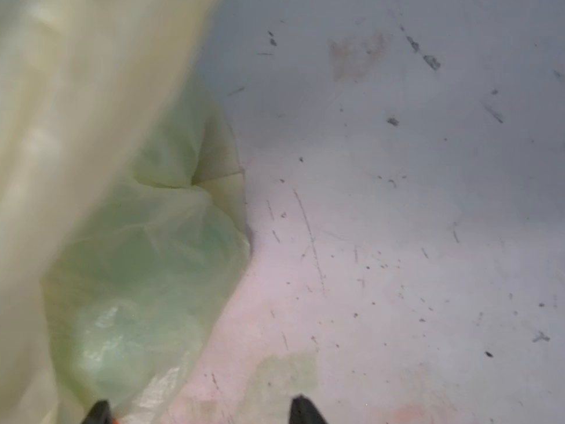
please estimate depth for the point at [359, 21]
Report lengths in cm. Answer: 22.1 cm
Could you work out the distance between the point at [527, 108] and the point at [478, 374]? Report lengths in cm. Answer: 11.5 cm
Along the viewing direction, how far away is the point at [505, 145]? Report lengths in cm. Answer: 20.7 cm
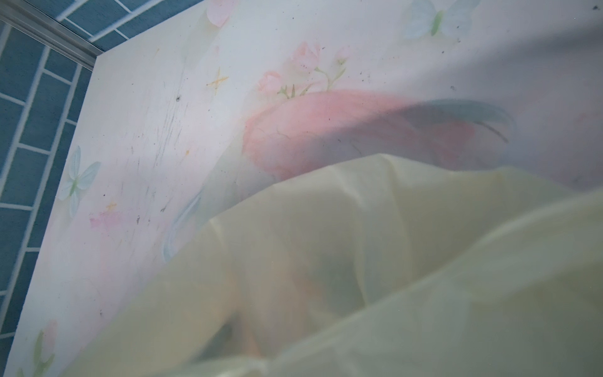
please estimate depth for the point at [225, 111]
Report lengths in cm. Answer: 21.0 cm
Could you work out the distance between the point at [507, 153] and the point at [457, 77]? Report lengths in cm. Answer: 5.1 cm
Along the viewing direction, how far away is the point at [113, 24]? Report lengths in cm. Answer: 35.6 cm
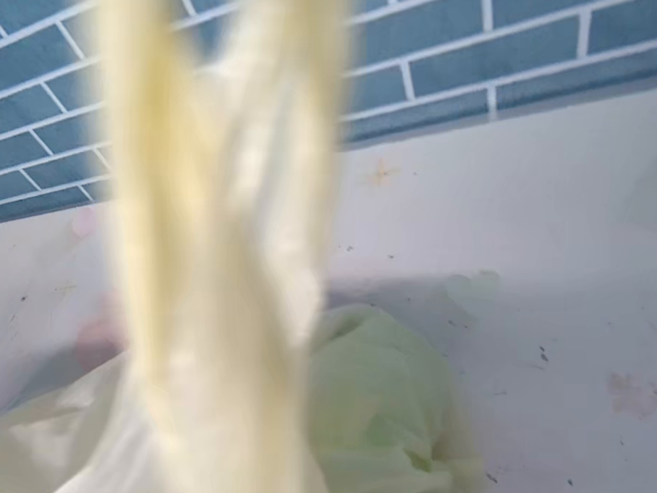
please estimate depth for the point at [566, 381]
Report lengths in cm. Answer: 28.9 cm
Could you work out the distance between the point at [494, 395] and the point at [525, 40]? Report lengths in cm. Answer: 26.5 cm
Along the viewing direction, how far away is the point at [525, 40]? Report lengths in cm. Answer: 42.2 cm
